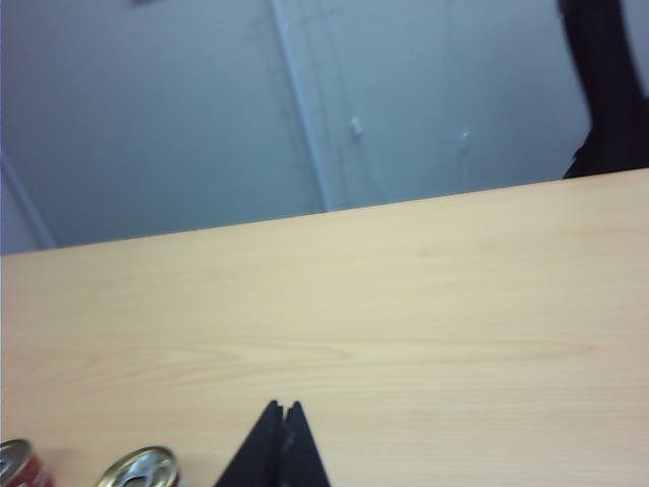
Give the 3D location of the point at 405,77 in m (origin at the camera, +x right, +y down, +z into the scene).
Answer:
(0.318, -0.698, 1.964)

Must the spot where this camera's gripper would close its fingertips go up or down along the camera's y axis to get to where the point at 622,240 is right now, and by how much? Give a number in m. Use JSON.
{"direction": "up", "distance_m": 0.038}

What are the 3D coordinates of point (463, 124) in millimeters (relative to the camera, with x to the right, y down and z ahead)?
(576, -508, 1995)

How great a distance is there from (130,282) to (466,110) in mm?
1661

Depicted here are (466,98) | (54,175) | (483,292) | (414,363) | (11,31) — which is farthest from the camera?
(54,175)

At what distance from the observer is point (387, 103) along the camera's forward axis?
2.030 meters

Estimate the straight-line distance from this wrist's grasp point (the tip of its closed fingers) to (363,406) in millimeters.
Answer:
282

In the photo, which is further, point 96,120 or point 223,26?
point 96,120

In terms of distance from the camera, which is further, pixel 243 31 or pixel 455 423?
pixel 243 31

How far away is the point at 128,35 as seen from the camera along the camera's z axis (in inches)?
82.58

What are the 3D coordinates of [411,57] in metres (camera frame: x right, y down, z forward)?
(0.336, -0.767, 1.922)

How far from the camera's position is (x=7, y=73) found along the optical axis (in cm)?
228.7

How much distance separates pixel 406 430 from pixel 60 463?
11.21 inches

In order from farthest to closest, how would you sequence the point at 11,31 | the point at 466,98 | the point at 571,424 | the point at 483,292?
the point at 11,31
the point at 466,98
the point at 483,292
the point at 571,424

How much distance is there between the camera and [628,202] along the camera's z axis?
574 mm

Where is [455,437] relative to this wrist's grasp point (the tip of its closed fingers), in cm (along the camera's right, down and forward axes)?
(9.4, 9.6, 21.9)

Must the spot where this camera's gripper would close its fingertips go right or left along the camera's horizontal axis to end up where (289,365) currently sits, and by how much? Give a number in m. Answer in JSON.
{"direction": "left", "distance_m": 0.029}

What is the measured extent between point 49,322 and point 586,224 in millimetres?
712

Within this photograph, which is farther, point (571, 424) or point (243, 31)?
point (243, 31)

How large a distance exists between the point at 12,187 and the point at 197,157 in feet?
3.691

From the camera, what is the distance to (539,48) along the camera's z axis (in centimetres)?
179.7

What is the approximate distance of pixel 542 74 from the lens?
183.6cm

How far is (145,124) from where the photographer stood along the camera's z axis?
89.74 inches

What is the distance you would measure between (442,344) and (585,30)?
1.151 m

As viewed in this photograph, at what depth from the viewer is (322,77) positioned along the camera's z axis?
80.24 inches

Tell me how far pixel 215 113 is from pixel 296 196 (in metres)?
0.550

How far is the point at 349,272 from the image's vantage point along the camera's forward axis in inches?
22.58
